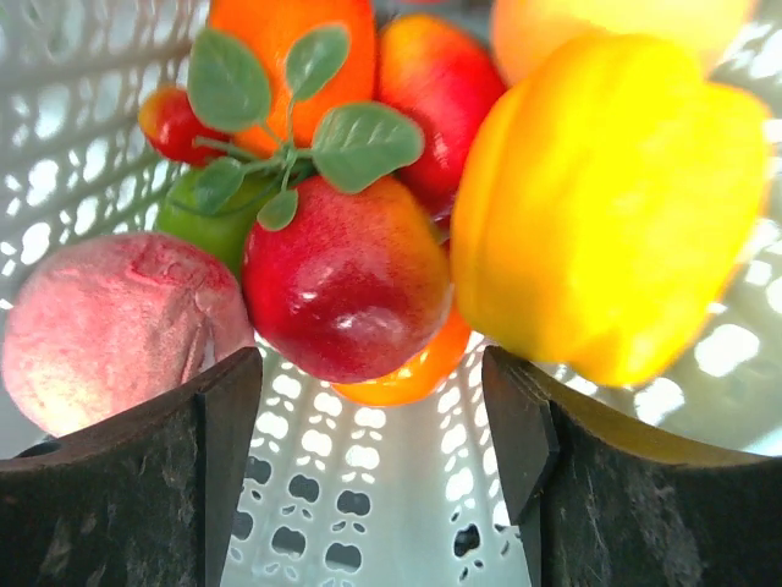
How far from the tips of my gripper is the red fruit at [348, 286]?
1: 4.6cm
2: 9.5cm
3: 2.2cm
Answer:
3
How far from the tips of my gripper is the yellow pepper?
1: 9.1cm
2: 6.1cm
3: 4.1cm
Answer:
1
